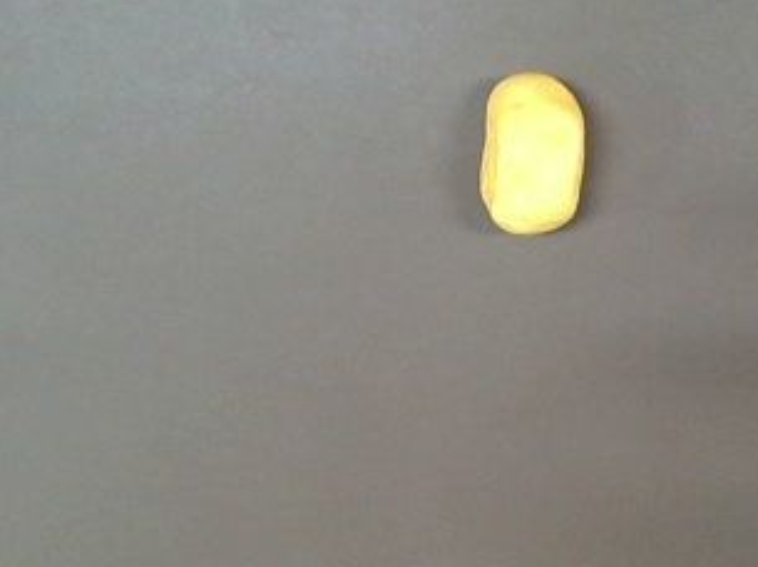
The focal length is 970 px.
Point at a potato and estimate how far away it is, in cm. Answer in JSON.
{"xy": [538, 152], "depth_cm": 53.7}
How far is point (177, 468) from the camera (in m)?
0.646
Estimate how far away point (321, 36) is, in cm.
58.1
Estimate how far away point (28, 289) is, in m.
0.623
